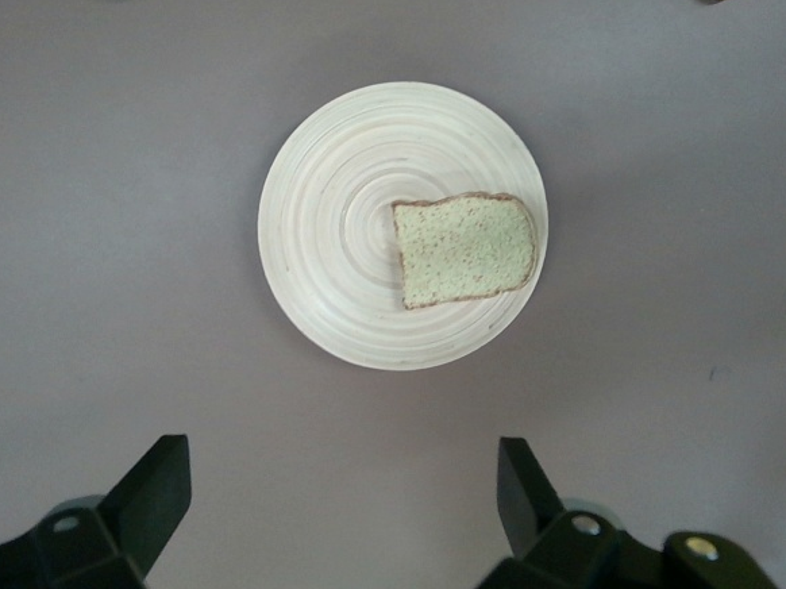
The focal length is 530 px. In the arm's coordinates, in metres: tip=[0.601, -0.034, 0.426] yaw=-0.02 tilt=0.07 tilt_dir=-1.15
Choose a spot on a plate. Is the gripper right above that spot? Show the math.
Plate: pixel (332, 238)
Spot straight below the gripper: (355, 268)
Error right in the picture: about -0.024 m
Error up in the picture: about 0.034 m
Picture right, in the arm's axes = (cos(yaw), sin(yaw)) = (cos(-0.02), sin(-0.02)) = (1.000, -0.020)
Picture up, in the arm's axes = (-sin(yaw), cos(yaw)) = (0.020, 1.000)
Move = error right * picture right + error up * picture up = -0.024 * (1.000, -0.020) + 0.034 * (0.020, 1.000) = (-0.023, 0.034) m
New position = tip + move = (0.601, -0.034) + (-0.023, 0.034) = (0.578, 0.000) m
Distance to move = sqrt((-0.023)^2 + 0.034^2) = 0.041 m
Lined up (within 0.02 m)? 0.041 >= 0.02, so no
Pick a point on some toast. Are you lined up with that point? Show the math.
Toast: pixel (466, 249)
Spot straight below the gripper: (355, 268)
Error right in the picture: about 0.118 m
Error up in the picture: about 0.021 m
Picture right, in the arm's axes = (cos(yaw), sin(yaw)) = (cos(-0.02), sin(-0.02)) = (1.000, -0.020)
Picture up, in the arm's axes = (-sin(yaw), cos(yaw)) = (0.020, 1.000)
Move = error right * picture right + error up * picture up = 0.118 * (1.000, -0.020) + 0.021 * (0.020, 1.000) = (0.118, 0.019) m
New position = tip + move = (0.601, -0.034) + (0.118, 0.019) = (0.719, -0.015) m
Distance to move = sqrt(0.118^2 + 0.019^2) = 0.120 m
Lined up (within 0.02 m)? 0.120 >= 0.02, so no
